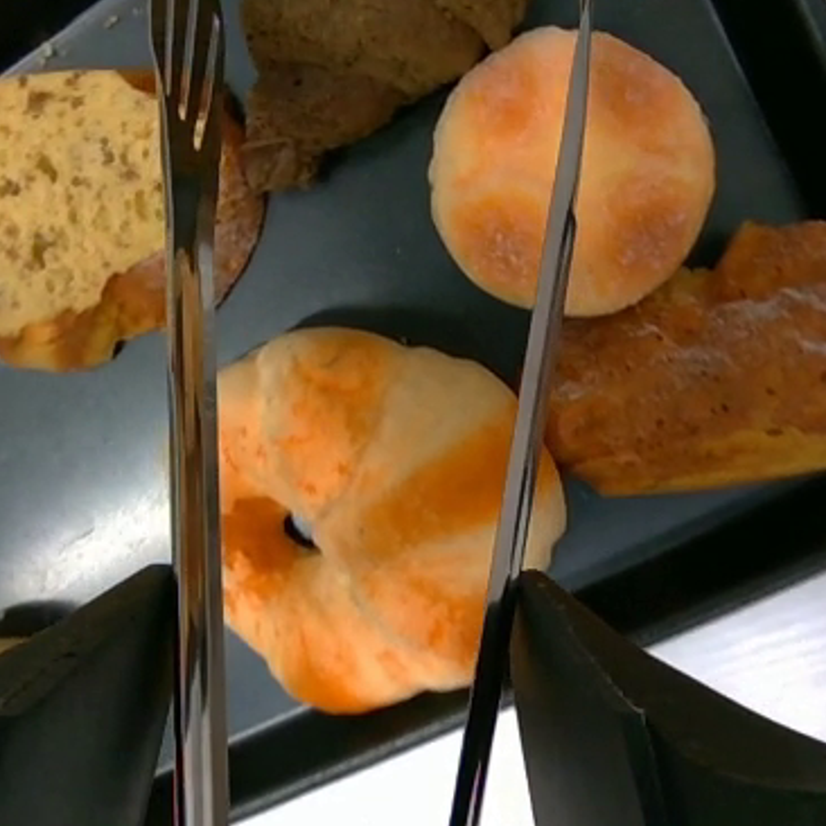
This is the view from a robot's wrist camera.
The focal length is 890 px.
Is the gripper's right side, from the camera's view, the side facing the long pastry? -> yes
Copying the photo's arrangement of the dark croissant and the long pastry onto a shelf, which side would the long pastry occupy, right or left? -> right
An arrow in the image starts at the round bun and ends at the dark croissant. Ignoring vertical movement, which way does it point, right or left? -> left
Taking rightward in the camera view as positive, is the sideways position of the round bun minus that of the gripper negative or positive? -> positive
